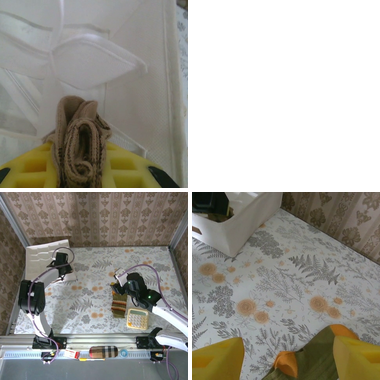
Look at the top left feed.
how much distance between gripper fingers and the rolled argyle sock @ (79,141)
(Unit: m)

0.016 m

